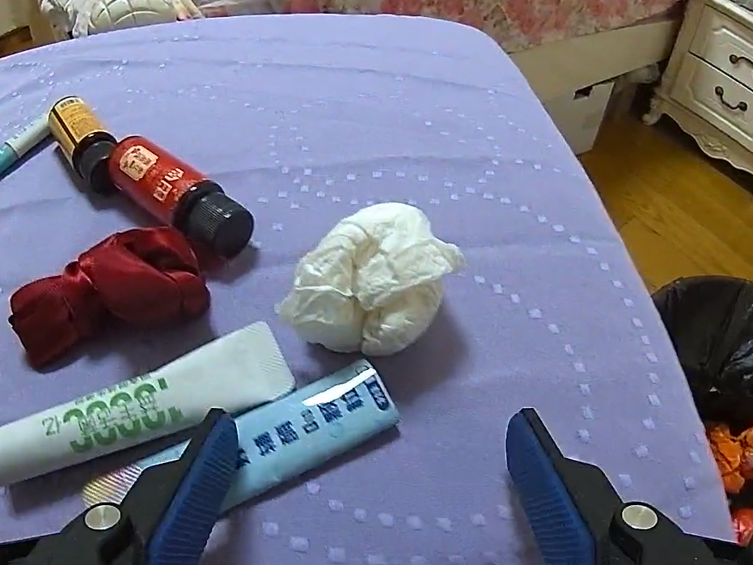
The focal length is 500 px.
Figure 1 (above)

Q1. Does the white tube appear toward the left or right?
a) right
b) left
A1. b)

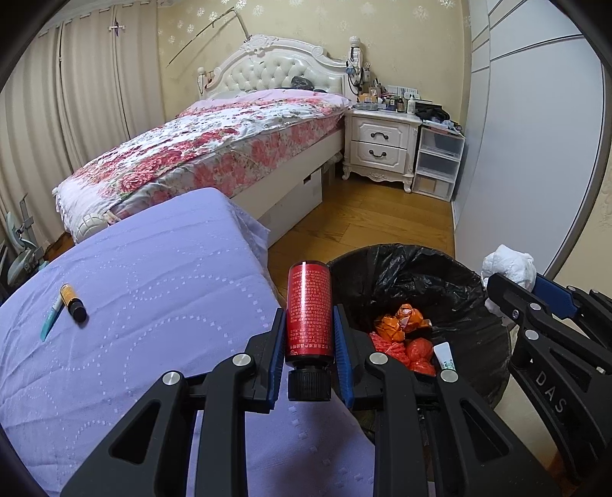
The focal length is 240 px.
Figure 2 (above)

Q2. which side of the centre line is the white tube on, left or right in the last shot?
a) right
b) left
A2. a)

